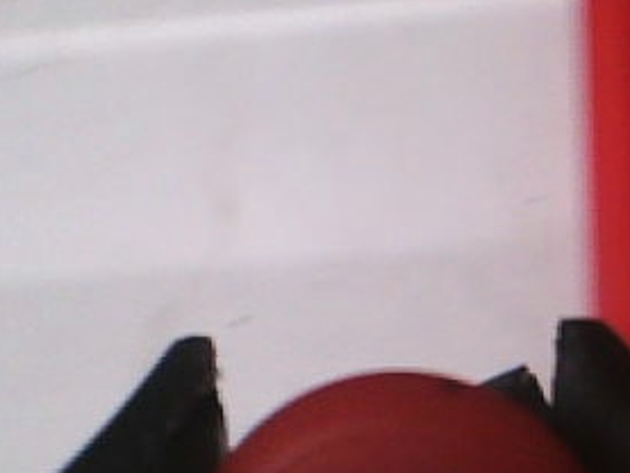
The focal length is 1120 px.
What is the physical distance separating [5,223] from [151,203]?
0.151 feet

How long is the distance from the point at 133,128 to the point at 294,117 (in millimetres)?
51

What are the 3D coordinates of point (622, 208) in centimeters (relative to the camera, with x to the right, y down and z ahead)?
(7.7, -0.7, 27.8)

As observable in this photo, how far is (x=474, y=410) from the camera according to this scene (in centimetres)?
9.8

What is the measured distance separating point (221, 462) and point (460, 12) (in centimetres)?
24.8

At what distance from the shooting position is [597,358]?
106mm

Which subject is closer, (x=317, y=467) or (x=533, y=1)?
(x=317, y=467)

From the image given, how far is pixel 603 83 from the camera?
0.942 feet

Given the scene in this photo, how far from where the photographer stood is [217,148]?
33.8 centimetres

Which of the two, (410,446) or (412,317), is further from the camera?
(412,317)

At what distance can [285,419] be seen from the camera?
0.327 ft

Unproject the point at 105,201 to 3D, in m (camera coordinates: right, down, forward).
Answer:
(-0.063, -0.011, 0.343)

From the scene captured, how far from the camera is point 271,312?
323mm

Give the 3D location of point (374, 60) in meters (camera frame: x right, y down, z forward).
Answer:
(0.018, -0.053, 0.333)

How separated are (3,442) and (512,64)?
180 millimetres

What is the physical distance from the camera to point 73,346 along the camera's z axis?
334mm

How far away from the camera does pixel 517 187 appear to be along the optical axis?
12.37 inches

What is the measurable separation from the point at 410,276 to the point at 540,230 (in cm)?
3.8

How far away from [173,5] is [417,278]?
0.389ft

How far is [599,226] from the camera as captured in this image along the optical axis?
27.9cm
